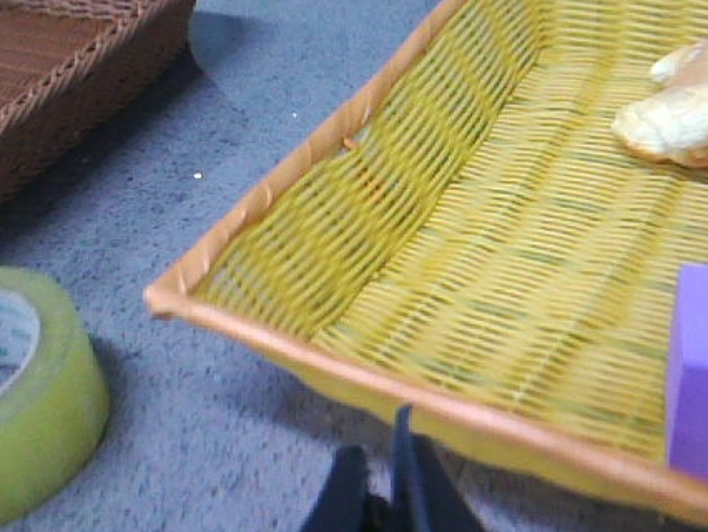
**distance from camera to pixel 334,24 (centimetres)? Roughly is fine. Leave out the unit.**
64

**So how far away from us is pixel 625,215 in this picture (centimetres)? Roughly is fine. Leave out the unit.**
42

**When you look at this photo, can you tell me which of the two, pixel 158,47 or pixel 456,474, is positioned farther away from the camera that took it?**
pixel 158,47

**Depth of pixel 281,235 from the viewer (centimetres)? Roughly is fine. Leave out the unit.**
36

**Quick one: depth of pixel 243,398 (centimetres)? Roughly is fine. Leave out the unit.**
36

**Find the depth of pixel 208,448. Answer in centimetres. Roughly is fine. Leave out the unit.**
34

